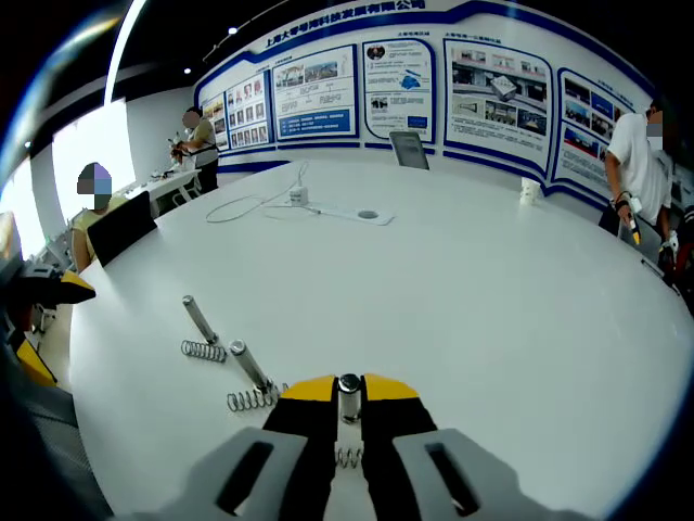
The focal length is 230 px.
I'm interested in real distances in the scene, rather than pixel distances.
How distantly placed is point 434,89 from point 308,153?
1.597 meters

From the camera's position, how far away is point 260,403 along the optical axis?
0.147m

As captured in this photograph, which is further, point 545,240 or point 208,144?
point 208,144

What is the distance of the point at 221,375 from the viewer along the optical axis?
16.5 centimetres

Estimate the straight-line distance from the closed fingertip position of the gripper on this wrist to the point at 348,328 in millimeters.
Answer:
89

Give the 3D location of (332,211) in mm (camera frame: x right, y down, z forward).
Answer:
(-39, -119, 462)

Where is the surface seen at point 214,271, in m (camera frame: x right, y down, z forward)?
(-0.204, 0.005, 0.296)

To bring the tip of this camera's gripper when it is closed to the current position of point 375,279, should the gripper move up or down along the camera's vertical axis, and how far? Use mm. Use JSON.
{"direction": "up", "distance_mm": 48}

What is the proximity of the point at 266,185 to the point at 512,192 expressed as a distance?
90.0 centimetres

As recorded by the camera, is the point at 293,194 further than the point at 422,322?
Yes

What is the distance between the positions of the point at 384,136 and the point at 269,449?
230.1 cm

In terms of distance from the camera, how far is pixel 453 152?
5.462ft

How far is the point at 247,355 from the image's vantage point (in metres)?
0.131

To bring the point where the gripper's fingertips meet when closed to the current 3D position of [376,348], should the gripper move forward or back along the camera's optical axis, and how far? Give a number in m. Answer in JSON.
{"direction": "forward", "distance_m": 0.067}

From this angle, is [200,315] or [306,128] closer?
[200,315]

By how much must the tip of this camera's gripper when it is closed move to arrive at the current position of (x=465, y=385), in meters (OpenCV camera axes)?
(0.091, 0.036, 0.028)

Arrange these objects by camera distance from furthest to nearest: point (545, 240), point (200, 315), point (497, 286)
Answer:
point (545, 240)
point (497, 286)
point (200, 315)

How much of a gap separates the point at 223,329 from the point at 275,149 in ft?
9.941

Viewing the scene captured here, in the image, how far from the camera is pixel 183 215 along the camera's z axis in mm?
542

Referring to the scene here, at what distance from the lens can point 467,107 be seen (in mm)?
1363

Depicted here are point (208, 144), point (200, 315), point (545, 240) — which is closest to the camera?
point (200, 315)

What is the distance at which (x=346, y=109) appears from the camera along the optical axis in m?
1.896

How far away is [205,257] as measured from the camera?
1.084 feet

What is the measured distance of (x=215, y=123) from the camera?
2.859 metres

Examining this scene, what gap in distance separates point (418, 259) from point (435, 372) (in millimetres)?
172

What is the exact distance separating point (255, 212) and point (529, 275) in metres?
0.561

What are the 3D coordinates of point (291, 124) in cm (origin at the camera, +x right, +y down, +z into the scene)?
(-72.3, -174.1, 229.0)
